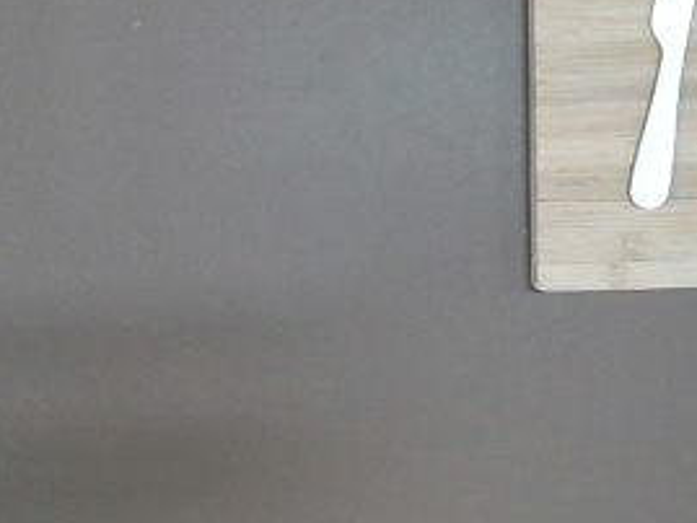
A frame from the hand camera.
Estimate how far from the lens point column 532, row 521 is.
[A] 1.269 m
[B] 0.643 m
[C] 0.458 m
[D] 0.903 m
B
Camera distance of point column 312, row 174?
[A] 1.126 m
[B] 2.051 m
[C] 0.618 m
C
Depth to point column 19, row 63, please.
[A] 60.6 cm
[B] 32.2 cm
A
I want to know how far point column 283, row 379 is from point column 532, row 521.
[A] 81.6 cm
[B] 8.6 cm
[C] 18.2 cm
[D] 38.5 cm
C
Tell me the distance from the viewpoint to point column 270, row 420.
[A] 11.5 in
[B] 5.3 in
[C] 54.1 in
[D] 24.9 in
D
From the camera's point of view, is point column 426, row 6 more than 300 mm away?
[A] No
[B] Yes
B
